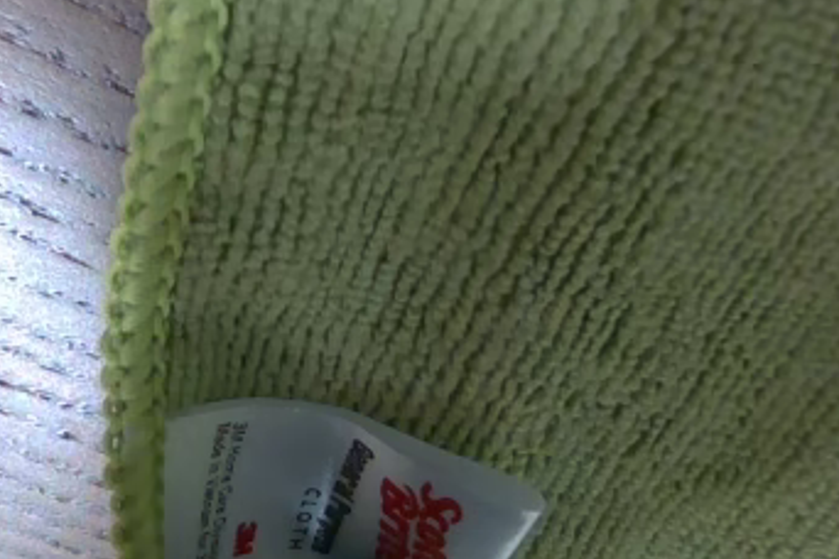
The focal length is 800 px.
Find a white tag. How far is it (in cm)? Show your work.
Position in the image: (302, 484)
Endpoints: (165, 501), (540, 501)
Apparent size = 540 - 165 = 375 px
True size ≈ 3.8 cm
Distance from the camera = focal length * true size / apparent size = 800 * 3.8 / 375 = 8.1 cm
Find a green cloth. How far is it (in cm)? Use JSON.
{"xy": [636, 190], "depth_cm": 6.5}
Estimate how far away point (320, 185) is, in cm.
6.6
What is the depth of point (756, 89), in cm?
6.2
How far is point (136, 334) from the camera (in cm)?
7.0
